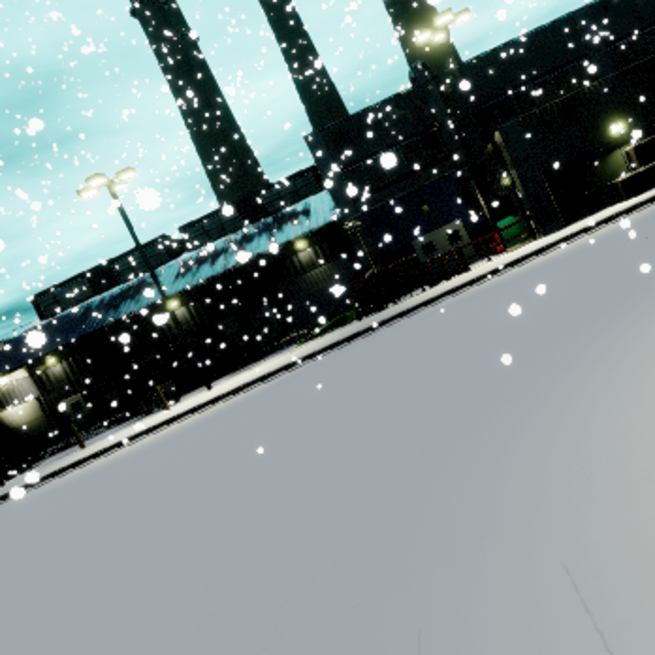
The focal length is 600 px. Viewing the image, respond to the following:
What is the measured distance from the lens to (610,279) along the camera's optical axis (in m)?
9.95

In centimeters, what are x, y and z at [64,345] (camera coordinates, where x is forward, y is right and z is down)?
(3760, -1478, 94)

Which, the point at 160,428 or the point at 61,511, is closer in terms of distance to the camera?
the point at 61,511

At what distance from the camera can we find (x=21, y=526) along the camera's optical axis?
15040mm

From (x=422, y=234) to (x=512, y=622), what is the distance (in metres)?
31.2

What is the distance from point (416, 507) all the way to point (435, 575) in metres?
1.12

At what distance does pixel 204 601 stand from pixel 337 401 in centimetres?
618

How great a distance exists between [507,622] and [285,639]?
5.12 feet

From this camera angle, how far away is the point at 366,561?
426 cm

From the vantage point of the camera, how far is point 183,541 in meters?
7.09

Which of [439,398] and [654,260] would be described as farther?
[654,260]

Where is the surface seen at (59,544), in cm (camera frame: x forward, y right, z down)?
(1051, -418, 346)

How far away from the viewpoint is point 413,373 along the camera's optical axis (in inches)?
405

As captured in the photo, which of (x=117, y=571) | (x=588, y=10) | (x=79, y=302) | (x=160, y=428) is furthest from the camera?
(x=79, y=302)

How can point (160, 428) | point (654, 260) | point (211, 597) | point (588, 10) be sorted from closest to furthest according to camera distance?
point (211, 597), point (654, 260), point (160, 428), point (588, 10)

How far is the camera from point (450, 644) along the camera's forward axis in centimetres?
289

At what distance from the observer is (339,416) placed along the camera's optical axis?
9.69 metres

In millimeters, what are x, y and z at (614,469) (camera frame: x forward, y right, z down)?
(3668, 1858, 913)

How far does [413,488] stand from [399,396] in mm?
3923

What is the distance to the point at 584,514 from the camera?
338cm

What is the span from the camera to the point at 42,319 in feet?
156

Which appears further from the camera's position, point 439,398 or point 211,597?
point 439,398

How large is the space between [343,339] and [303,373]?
3.18m
